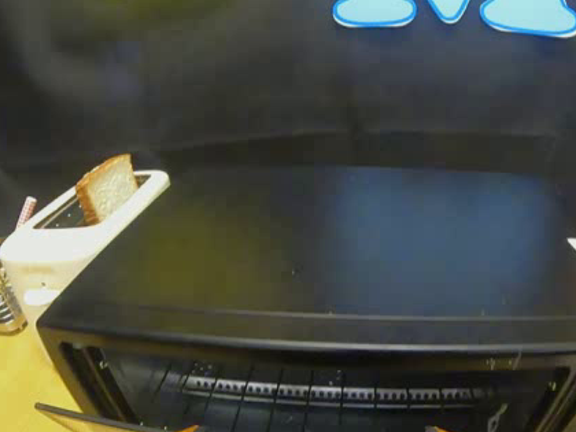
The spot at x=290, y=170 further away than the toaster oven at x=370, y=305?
Yes.

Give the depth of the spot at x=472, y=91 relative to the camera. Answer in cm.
About 58.8 cm from the camera.

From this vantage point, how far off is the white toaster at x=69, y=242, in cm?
Around 33.6 cm.

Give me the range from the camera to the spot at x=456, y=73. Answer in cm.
58.2 cm from the camera.

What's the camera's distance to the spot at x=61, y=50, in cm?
I'd say 60.8 cm.

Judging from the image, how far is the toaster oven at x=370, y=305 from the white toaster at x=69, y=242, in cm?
26.0 cm

